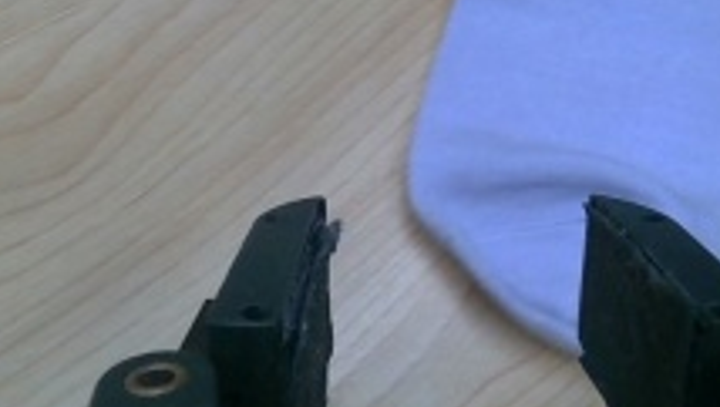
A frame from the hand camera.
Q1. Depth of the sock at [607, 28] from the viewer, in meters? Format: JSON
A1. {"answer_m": 0.192}

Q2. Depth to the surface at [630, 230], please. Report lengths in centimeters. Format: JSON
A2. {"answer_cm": 9.0}

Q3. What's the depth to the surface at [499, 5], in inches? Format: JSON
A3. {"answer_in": 7.6}

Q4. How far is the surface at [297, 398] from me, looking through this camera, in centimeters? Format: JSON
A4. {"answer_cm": 7.7}

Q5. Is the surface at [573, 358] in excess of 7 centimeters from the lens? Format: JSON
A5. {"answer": true}

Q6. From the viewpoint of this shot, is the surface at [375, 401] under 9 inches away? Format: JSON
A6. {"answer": true}

